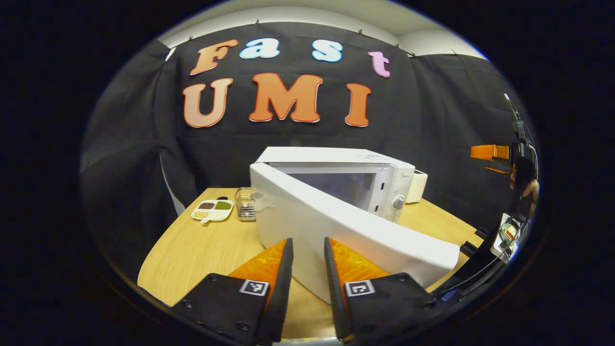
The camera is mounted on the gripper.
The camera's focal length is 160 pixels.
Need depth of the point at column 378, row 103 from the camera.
81.3 centimetres
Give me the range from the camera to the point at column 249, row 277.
7.5 centimetres
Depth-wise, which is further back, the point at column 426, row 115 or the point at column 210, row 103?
the point at column 426, row 115
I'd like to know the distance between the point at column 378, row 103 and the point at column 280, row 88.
61.6 centimetres
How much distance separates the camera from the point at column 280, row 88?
66.1 centimetres
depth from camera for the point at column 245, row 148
74.5 centimetres
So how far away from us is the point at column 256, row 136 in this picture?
73.3 centimetres
